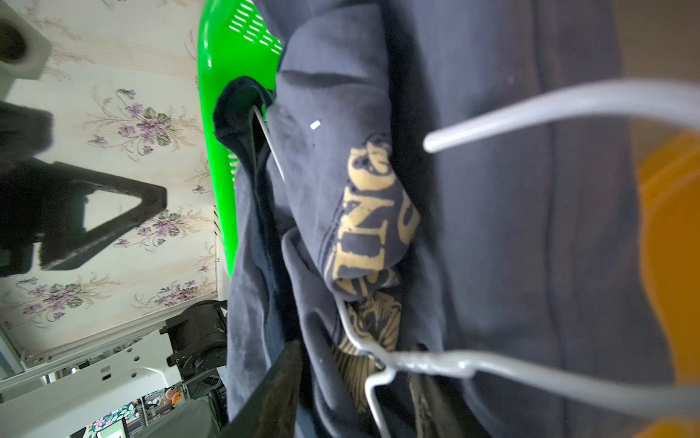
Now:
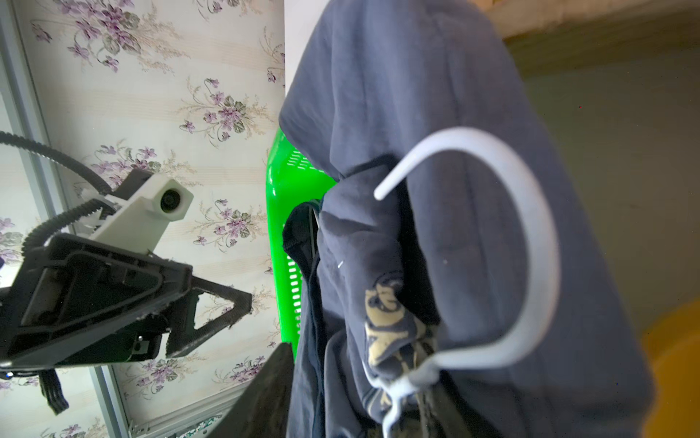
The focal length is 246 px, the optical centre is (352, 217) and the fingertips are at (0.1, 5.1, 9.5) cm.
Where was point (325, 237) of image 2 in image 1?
[285, 101]
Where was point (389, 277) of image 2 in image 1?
[380, 138]
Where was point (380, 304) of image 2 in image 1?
[369, 165]
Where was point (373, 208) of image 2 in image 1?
[362, 57]
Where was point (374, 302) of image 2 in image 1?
[361, 163]
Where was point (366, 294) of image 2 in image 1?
[352, 153]
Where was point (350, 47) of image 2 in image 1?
out of view
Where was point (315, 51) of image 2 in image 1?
out of view
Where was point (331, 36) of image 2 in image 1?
out of view
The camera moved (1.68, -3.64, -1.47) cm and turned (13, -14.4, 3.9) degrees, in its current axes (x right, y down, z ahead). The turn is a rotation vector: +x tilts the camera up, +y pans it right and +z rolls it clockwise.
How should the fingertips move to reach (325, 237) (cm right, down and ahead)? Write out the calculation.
Same point in image 1: (285, 101)
Lens distortion: small, but non-square pixels can throw off triangulation
Depth ≈ 13.8 cm
Right of the camera = (x − centre x) × depth / focal length = (325 − 352) × 13.8 / 246 = -1.5 cm
Down from the camera = (y − centre y) × depth / focal length = (237 − 217) × 13.8 / 246 = 1.1 cm
Offset = (right, down, depth) − fingertips = (-1.5, 1.1, 13.8) − (0.1, 5.1, 9.5) = (-1.6, -4.0, 4.3) cm
Would closing now pinch that exact spot? no
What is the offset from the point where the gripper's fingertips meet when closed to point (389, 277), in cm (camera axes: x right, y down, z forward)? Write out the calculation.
Same point in image 1: (380, 138)
Lens distortion: small, but non-square pixels can throw off triangulation
Depth ≈ 10.7 cm
Right of the camera ≈ 1.6 cm
Down from the camera ≈ 2.4 cm
Offset = (right, down, depth) − fingertips = (1.6, 2.4, 10.7) − (0.1, 5.1, 9.5) = (1.5, -2.7, 1.2) cm
Would closing now pinch that exact spot? no
